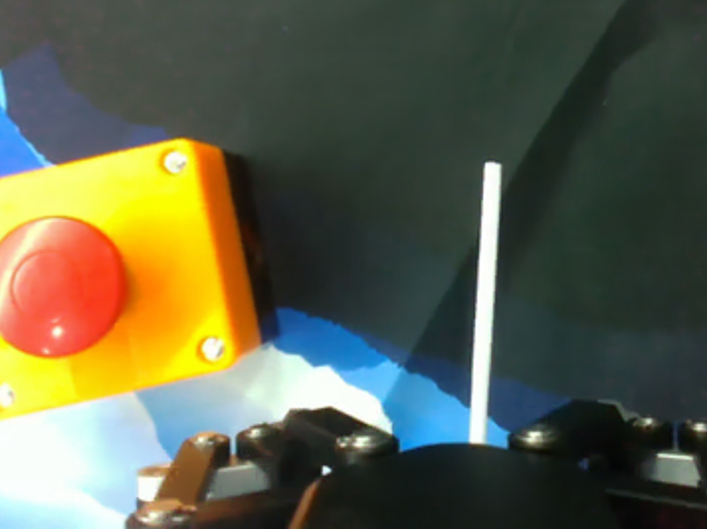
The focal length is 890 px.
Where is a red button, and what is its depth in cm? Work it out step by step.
Pixel: (56, 268)
Endpoints: (54, 218), (54, 355)
Size in pixels = 355 − 218 = 137 px
Physical size ≈ 3.8 cm
Distance from the camera = focal length × physical size / size in pixels = 890 × 3.8 / 137 = 24.7 cm
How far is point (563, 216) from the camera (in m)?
0.33
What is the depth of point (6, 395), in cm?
27.2
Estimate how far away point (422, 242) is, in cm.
33.2
